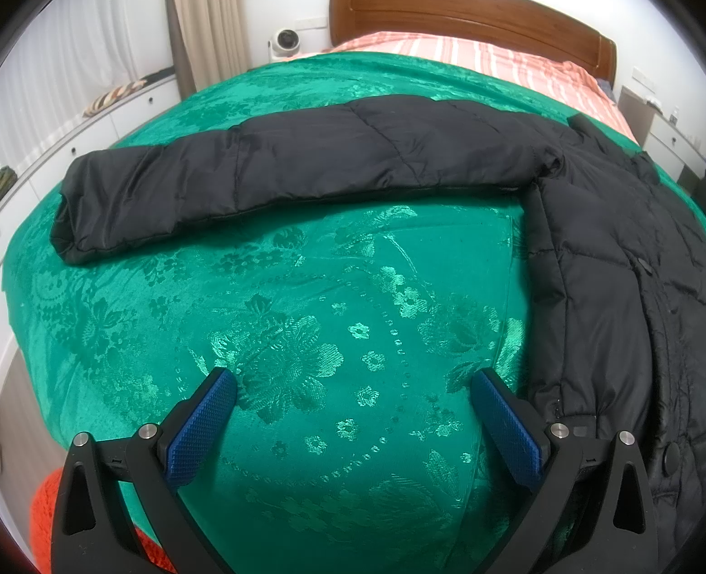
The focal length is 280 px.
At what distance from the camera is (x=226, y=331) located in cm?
11.7

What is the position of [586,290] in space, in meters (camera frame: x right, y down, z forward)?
(0.108, 0.001, 0.097)

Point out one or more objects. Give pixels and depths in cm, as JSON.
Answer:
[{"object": "bedspread", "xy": [310, 308], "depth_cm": 12.3}]

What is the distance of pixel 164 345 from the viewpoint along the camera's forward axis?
111 millimetres

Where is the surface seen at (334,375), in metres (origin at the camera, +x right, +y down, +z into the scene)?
(-0.007, 0.034, 0.105)

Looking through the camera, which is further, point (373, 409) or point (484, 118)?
point (484, 118)

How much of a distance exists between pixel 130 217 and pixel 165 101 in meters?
2.00

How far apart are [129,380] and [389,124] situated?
0.24 meters

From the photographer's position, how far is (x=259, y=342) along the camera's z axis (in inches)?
4.47

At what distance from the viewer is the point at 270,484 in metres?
0.08

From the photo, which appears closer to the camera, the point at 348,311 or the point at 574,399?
the point at 574,399

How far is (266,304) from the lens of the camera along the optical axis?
125 mm

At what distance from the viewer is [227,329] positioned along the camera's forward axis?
0.12 meters

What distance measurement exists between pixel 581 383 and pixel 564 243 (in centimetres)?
7.4

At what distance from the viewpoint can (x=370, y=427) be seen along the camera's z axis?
0.09 m

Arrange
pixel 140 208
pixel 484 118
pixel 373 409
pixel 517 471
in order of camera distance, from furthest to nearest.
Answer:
pixel 484 118, pixel 140 208, pixel 373 409, pixel 517 471

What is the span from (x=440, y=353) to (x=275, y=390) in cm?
6.8

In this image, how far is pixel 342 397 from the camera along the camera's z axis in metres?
0.10
